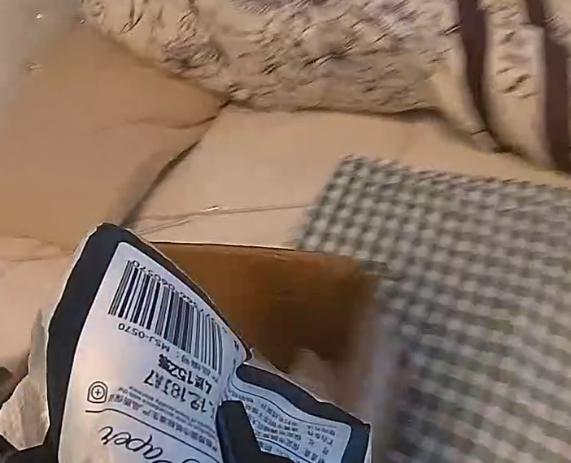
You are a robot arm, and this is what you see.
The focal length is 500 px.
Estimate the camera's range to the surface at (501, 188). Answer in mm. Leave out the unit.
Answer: 455
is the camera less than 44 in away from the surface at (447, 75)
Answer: yes
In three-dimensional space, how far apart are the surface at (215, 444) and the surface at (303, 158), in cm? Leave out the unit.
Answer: 53.1
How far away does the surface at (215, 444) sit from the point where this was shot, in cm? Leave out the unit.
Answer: 9.7
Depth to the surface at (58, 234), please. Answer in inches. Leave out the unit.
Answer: 25.1
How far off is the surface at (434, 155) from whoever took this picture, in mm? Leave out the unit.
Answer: 537
